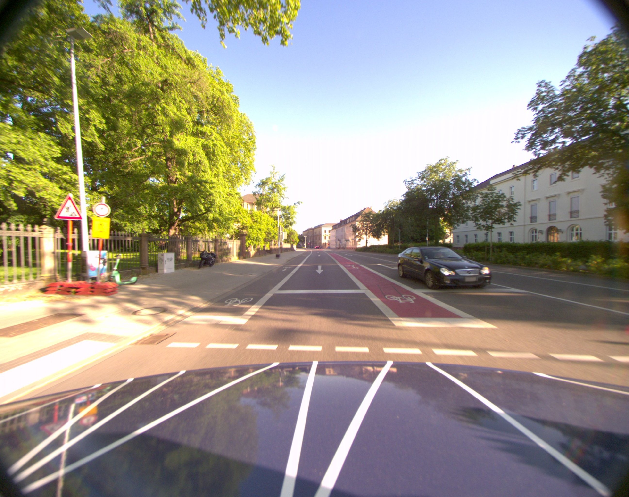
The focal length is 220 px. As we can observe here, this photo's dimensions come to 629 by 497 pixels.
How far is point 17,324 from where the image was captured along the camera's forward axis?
473cm

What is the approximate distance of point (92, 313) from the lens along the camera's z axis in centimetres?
556

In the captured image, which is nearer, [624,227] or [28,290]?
[28,290]

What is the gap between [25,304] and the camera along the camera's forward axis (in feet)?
19.3

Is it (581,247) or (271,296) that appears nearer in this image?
(271,296)

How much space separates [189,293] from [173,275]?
439 centimetres

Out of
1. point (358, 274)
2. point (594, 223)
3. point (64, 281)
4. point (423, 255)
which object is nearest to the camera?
point (64, 281)

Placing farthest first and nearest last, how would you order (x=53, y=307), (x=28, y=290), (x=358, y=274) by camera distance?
(x=358, y=274), (x=28, y=290), (x=53, y=307)

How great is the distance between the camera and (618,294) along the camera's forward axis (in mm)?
6858

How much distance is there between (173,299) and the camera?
7.19 m

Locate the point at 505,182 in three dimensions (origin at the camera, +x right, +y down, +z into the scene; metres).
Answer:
(34.66, -12.47, 40.45)

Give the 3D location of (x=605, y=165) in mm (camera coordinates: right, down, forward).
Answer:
(13524, -3981, 10323)

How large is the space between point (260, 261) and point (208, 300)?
14.9 meters

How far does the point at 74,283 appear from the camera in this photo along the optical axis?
7597 millimetres

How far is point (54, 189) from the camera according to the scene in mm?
7180

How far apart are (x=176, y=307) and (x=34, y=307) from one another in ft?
11.1

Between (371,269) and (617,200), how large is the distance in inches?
650

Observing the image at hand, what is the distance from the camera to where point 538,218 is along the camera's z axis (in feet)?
113

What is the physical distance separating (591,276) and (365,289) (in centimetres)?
1159

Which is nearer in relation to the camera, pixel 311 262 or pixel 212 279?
pixel 212 279

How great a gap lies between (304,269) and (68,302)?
11.7 meters

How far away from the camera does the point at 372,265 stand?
17.4m

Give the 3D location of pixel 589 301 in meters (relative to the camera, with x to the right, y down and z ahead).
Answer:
(7.53, 1.38, 6.08)
